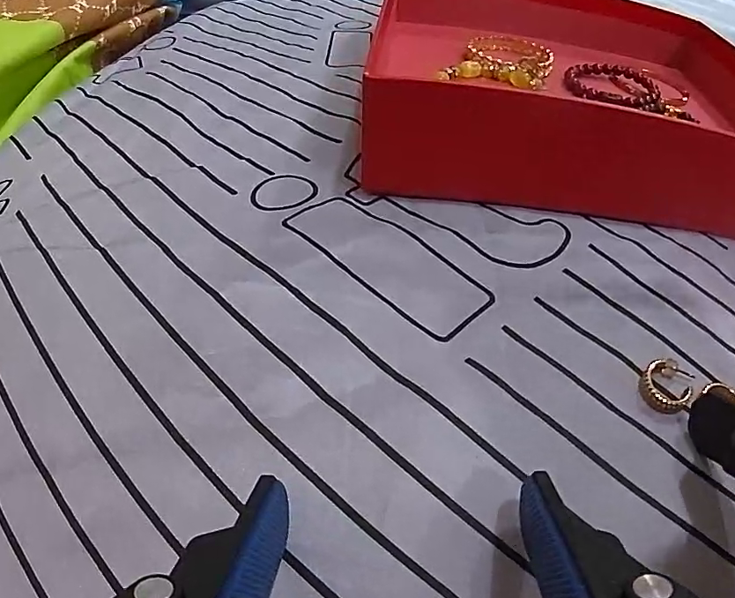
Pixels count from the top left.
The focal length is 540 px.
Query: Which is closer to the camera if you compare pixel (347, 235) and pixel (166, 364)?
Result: It's pixel (166, 364).
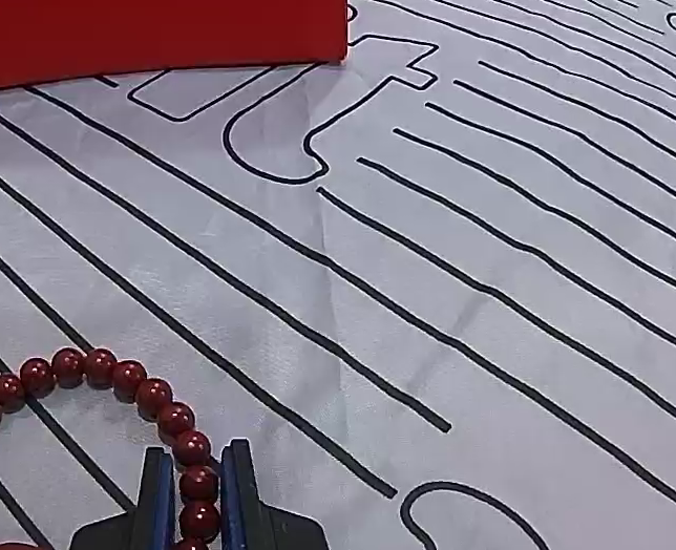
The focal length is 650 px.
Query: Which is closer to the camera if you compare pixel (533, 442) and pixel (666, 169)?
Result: It's pixel (533, 442).
